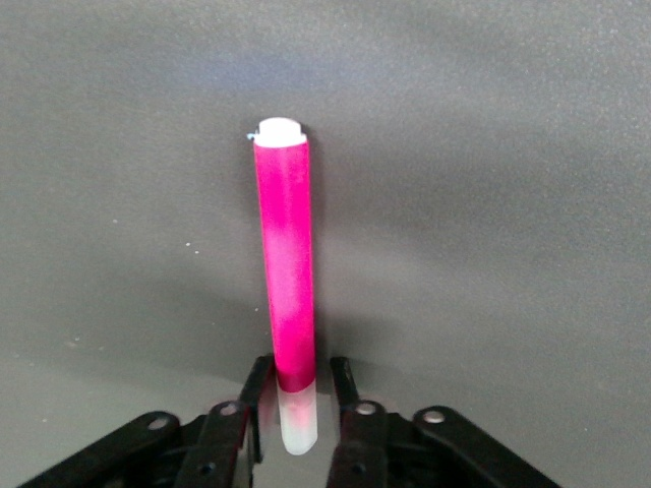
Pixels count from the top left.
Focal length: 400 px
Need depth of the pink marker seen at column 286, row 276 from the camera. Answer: 125mm
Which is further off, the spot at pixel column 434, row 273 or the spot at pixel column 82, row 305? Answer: The spot at pixel column 82, row 305
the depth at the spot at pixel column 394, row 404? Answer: 162mm
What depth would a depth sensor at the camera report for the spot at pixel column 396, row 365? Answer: 153mm
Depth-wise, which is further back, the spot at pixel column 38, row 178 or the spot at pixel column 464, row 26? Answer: The spot at pixel column 38, row 178
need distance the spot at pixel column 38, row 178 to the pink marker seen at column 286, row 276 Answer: 96mm
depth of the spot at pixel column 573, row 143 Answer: 110mm
